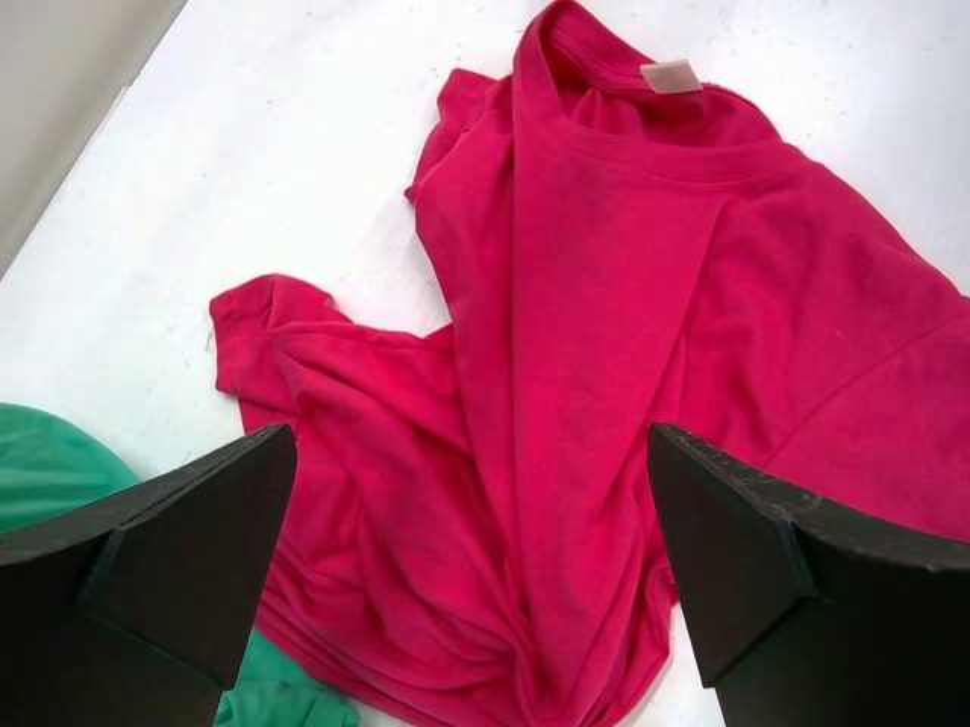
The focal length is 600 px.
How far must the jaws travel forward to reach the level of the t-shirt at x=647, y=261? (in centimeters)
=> 15.6 cm
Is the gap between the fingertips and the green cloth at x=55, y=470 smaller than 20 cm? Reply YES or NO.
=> NO
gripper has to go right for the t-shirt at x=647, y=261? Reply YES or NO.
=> YES
